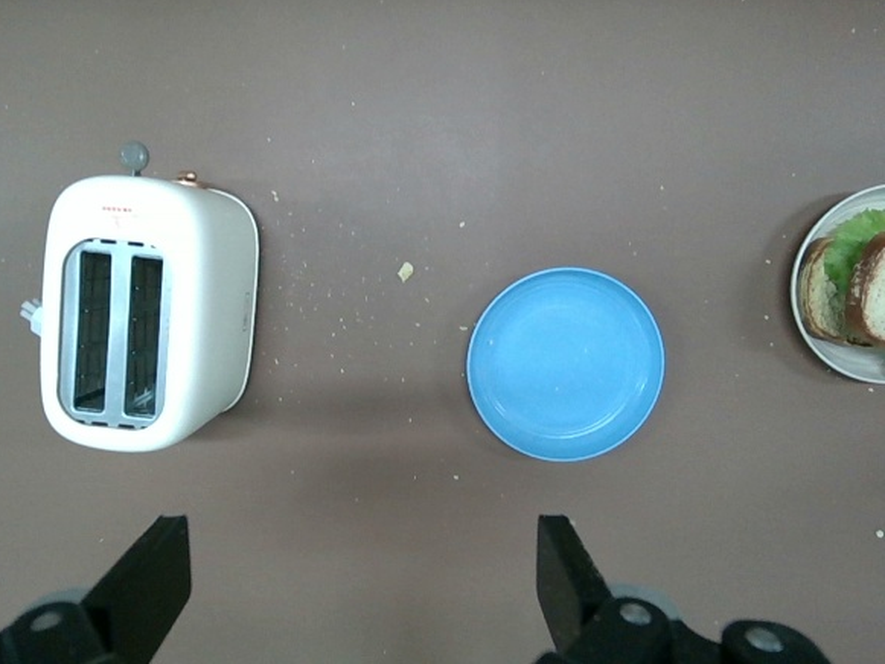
**If you were moving the lettuce instead, would you move it right or left, as the camera sees it, to put it dead centre?
(a) left (b) right**
a

**To fix the centring error on the lettuce, should the camera be rotated right or left?
(a) left (b) right**
b

